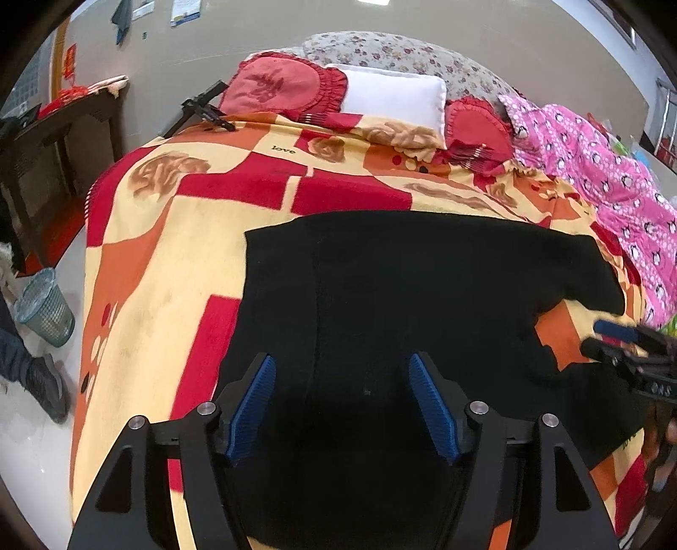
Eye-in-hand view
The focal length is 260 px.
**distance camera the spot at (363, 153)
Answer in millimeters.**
Around 627 millimeters

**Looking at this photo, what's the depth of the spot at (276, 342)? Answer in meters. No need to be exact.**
Around 0.17 meters

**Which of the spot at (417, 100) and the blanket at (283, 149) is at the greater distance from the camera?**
The spot at (417, 100)

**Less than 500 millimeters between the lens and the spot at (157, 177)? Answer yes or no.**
Yes

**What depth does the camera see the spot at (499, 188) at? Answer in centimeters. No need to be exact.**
Around 65 centimeters

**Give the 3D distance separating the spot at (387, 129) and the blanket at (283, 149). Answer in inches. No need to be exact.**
Around 11 inches

